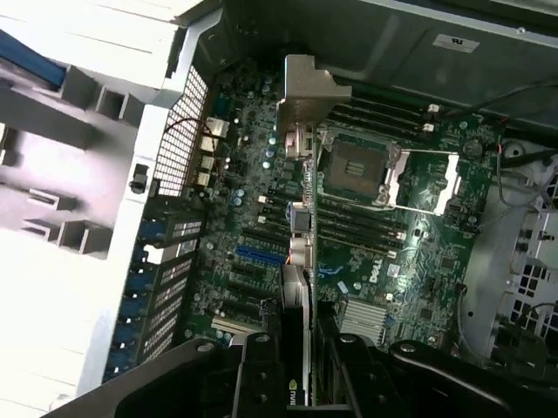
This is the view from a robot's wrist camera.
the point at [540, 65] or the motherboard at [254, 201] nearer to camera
point at [540, 65]
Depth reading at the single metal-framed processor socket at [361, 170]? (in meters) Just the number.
0.367
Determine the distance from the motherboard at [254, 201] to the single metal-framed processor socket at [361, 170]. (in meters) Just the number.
0.120
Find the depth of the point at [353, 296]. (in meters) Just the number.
0.369
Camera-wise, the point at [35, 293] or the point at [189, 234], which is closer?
point at [189, 234]
